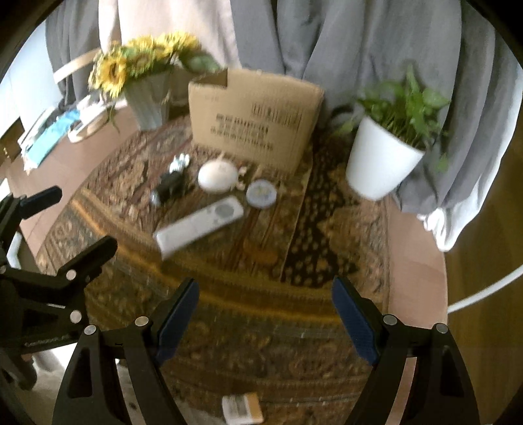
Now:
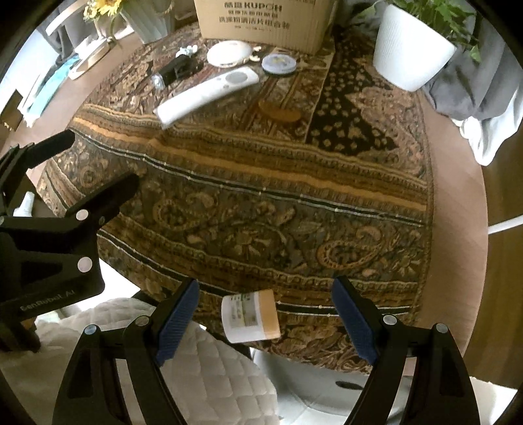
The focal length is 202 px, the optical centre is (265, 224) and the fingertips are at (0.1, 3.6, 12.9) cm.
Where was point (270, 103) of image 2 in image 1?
[253, 243]
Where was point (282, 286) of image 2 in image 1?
[263, 389]
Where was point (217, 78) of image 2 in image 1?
[208, 210]
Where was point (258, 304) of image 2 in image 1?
[247, 401]
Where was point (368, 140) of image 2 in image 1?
[333, 269]
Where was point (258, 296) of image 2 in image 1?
[247, 396]
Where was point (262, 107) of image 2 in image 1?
[246, 248]
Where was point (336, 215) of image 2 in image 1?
[302, 340]
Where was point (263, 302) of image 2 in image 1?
[250, 400]
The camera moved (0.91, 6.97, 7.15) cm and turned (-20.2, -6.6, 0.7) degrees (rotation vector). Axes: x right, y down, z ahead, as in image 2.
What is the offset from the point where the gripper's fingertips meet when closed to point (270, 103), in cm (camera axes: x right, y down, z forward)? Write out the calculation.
Same point in image 1: (253, 243)
Lens distortion: too large to triangulate
Depth: about 20.7 cm
Right of the camera: about 0.6 cm
Down from the camera: about -14.2 cm
From the fingertips = (right, down, depth) - fingertips = (0.6, -14.2, 20.7) - (0.1, 3.6, 12.9) = (0.5, -17.8, 7.8) cm
Is that point where the fingertips would close? no
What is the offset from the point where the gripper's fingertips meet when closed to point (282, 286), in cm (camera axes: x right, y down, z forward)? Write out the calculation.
Same point in image 1: (263, 389)
Lens distortion: too large to triangulate
Depth: about 17.1 cm
Right of the camera: about 1.5 cm
Down from the camera: about 5.4 cm
From the fingertips = (right, down, depth) - fingertips = (1.5, 5.4, 17.1) - (0.1, 3.6, 12.9) = (1.4, 1.8, 4.2) cm
Is that point where the fingertips would close? no
